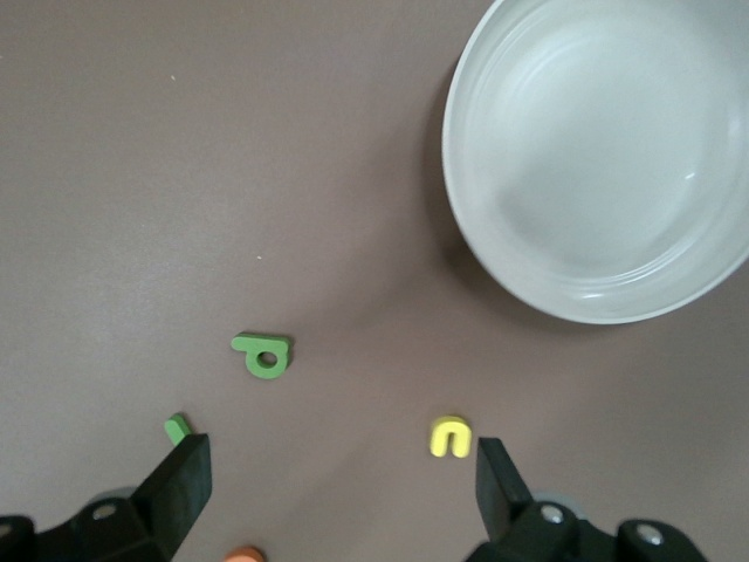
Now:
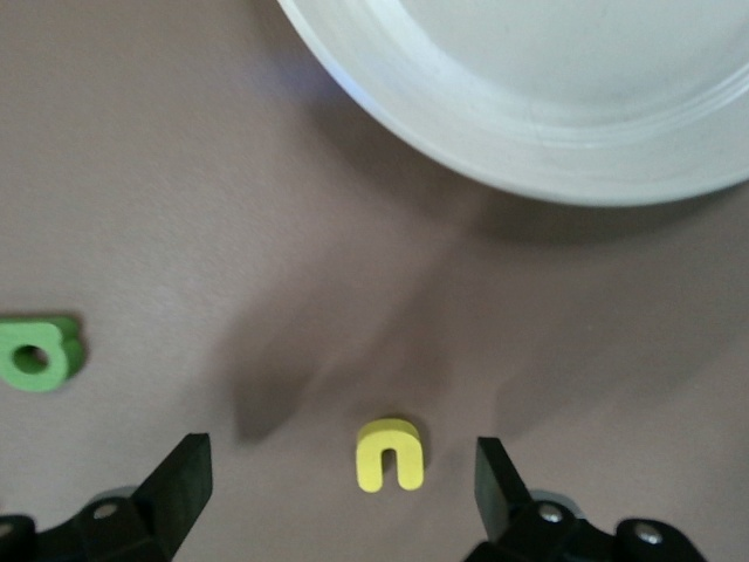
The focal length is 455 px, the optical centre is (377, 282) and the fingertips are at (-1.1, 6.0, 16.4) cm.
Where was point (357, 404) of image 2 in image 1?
[435, 405]
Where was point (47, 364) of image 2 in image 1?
[275, 364]
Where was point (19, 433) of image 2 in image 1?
[256, 402]
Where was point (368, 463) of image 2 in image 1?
[439, 439]
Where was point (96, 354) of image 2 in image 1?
[299, 360]
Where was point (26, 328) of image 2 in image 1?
[269, 342]
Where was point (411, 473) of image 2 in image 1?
[462, 447]
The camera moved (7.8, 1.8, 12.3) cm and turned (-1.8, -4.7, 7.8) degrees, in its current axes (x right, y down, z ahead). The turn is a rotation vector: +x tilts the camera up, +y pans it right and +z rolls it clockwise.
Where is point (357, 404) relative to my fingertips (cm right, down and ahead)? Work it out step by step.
Same point in image 1: (435, 405)
Lens distortion: small
With the camera's turn undone = (435, 405) rotated by (1.8, 4.7, -7.8) degrees = (488, 380)
Parallax in x = 488 - 357 = 131 px
Pixels from centre = 488 - 377 = 111 px
Depth = (focal length × move right - pixels from centre × move ahead) / parallax = (455 × 7.8 - 111 × 12.3) / 131 = (3549 - 1365.3) / 131 = 2183.7 / 131 = 16.7 cm
Right of the camera = (x - centre x) × depth / focal length = (357 - 377) × 16.7 / 455 = -0.7 cm
Down from the camera = (y - centre y) × depth / focal length = (404 - 282) × 16.7 / 455 = 4.5 cm
Offset = (right, down, depth) - fingertips = (-0.7, 4.5, 16.7) - (-1.1, 6.0, 16.4) = (0.4, -1.5, 0.3) cm
Would closing now pinch that exact spot? maybe
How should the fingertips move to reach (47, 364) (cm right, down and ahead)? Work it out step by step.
Same point in image 1: (275, 364)
Lens distortion: small
With the camera's turn undone = (275, 364) rotated by (1.8, 4.7, -7.8) degrees = (325, 359)
Parallax in x = 325 - 47 = 278 px
Pixels from centre = 325 - 377 = -52 px
Depth = (focal length × move right - pixels from centre × move ahead) / parallax = (455 × 7.8 - (-52) × 12.3) / 278 = (3549 - (-639.6)) / 278 = 4188.6 / 278 = 15.1 cm
Right of the camera ≈ -11.1 cm
Down from the camera ≈ 2.8 cm
Offset = (right, down, depth) - fingertips = (-11.1, 2.8, 15.1) - (-1.1, 6.0, 16.4) = (-10.0, -3.2, -1.3) cm
Would closing now pinch that exact spot? no
